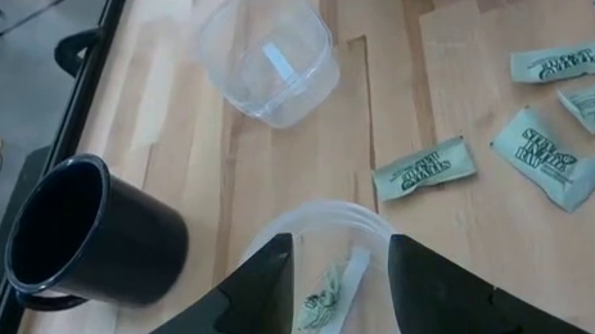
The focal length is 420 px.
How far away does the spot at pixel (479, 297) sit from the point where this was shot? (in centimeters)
Approximately 6.9 cm.

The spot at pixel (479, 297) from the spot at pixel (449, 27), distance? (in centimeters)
Approximately 28.6 cm.

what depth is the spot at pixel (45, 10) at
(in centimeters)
Approximately 342.6 cm.

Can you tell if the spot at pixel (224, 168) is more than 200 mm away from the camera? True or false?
True.

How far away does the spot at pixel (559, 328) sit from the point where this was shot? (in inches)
Approximately 2.3 in.

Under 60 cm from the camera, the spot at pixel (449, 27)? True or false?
True.

